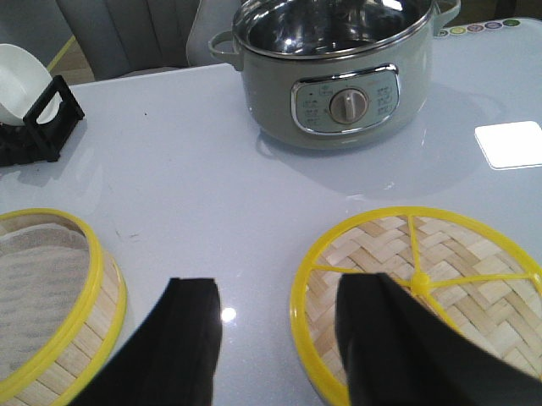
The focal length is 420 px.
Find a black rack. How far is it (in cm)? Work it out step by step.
Location: (29, 143)
Opposite edges: (25, 115), (59, 153)
Span in the image = √((59 − 25)² + (153 − 115)²) = 51 px
Real span ≈ 7.6 cm
Distance = focal length × real span / span in the image = 420 × 7.6 / 51 = 62.6 cm
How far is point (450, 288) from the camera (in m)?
0.34
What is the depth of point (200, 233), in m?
0.48
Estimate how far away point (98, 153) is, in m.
0.63
